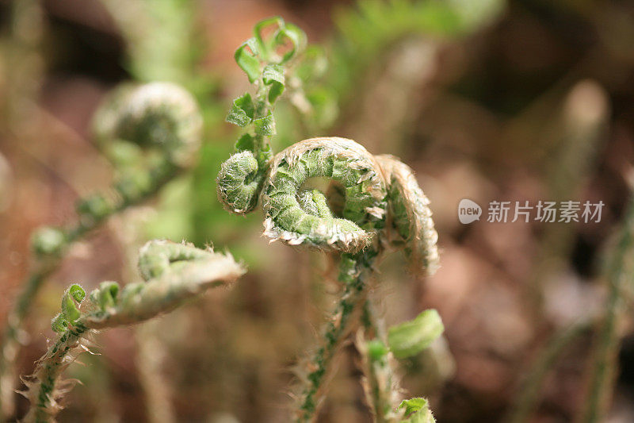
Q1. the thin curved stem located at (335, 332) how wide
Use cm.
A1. 0.4 centimetres

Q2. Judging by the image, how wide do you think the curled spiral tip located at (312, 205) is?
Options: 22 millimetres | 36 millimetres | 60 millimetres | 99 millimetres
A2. 22 millimetres

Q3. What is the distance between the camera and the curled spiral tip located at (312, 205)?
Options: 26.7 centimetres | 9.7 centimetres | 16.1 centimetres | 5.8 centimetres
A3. 16.1 centimetres

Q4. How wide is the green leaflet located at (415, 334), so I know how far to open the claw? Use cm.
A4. 0.6 centimetres

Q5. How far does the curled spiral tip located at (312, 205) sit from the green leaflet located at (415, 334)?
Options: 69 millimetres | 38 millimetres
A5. 38 millimetres

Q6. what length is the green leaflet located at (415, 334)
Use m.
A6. 0.012 metres

